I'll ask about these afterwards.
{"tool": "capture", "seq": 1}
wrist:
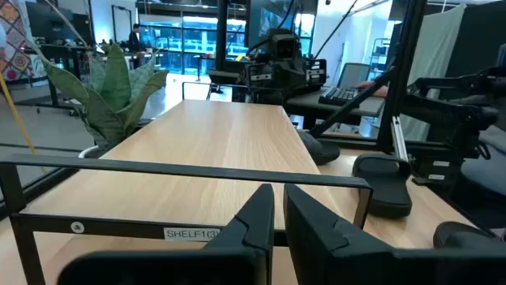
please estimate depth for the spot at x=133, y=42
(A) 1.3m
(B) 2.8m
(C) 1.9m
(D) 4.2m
D
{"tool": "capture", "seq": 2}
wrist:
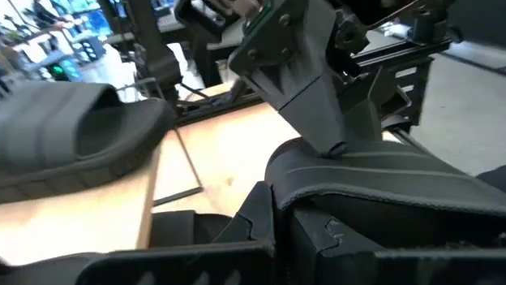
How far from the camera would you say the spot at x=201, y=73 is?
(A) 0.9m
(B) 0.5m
A
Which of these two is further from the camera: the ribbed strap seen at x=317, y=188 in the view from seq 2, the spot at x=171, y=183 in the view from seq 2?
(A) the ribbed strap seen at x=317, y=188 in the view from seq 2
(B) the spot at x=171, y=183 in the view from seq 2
B
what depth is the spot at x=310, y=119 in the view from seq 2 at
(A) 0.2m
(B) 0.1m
B
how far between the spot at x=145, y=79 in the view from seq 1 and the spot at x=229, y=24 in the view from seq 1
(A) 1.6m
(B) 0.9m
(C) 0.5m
B
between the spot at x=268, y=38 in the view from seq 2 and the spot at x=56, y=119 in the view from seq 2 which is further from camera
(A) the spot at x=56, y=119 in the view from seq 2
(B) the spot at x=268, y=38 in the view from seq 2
A
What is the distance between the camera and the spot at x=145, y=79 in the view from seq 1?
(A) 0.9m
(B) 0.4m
B
